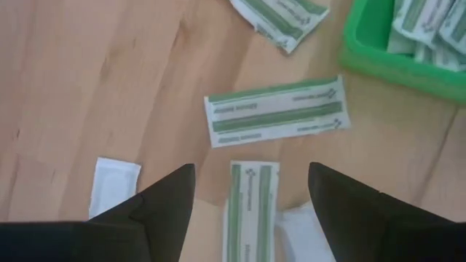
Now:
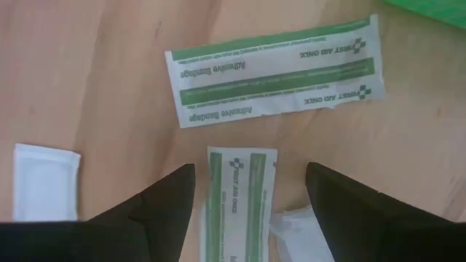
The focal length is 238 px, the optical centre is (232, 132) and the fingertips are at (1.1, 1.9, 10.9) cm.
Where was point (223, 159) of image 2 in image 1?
[241, 169]
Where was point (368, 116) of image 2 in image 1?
[341, 139]
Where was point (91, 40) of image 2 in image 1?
[155, 88]
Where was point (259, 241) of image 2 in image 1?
[267, 232]
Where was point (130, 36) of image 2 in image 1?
[181, 86]
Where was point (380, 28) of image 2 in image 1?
[344, 83]
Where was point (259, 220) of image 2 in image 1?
[267, 216]
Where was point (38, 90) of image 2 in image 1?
[116, 121]
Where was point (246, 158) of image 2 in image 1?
[257, 168]
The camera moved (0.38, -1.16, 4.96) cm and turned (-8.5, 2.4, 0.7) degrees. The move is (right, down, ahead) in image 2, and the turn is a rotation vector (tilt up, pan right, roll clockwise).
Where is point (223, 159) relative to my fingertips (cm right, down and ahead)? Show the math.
In image 1: (241, 169)
Lens distortion: small
Without the rotation = (241, 169) rotated by (8.5, -2.4, -0.7) degrees = (231, 133)
Shift in y = 133 − 159 = -26 px
Pixels from centre = 133 − 132 = 1 px
Depth = (focal length × move down − pixels from centre × move ahead) ÷ shift = (238 × (-1.16) − 1 × 4.96) ÷ (-26) = (-276.08 − 4.96) ÷ (-26) = -281.04 ÷ (-26) = 10.8 cm
Right of the camera = (x − centre x) × depth ÷ focal length = (223 − 232) × 10.8 ÷ 238 = -0.4 cm
Down from the camera = (y − centre y) × depth ÷ focal length = (159 − 132) × 10.8 ÷ 238 = 1.2 cm
From the fingertips = (right, down, depth) − fingertips = (-0.4, 1.2, 10.8) − (1.1, 1.9, 10.9) = (-1.5, -0.7, -0.1) cm
Would closing now pinch that exact spot? yes
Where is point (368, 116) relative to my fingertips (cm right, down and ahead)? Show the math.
In image 1: (341, 139)
Lens distortion: small
Without the rotation = (341, 139) rotated by (8.5, -2.4, -0.7) degrees = (330, 102)
Shift in x = 330 − 368 = -38 px
Pixels from centre = 330 − 232 = 98 px
Depth = (focal length × move right − pixels from centre × move ahead) ÷ shift = (238 × 0.38 − 98 × 4.96) ÷ (-38) = (90.44 − 486.08) ÷ (-38) = -395.64 ÷ (-38) = 10.4 cm
Right of the camera = (x − centre x) × depth ÷ focal length = (368 − 232) × 10.4 ÷ 238 = 5.9 cm
Down from the camera = (y − centre y) × depth ÷ focal length = (116 − 132) × 10.4 ÷ 238 = -0.7 cm
From the fingertips = (right, down, depth) − fingertips = (5.9, -0.7, 10.4) − (1.1, 1.9, 10.9) = (4.8, -2.6, -0.5) cm
Would closing now pinch that exact spot? no
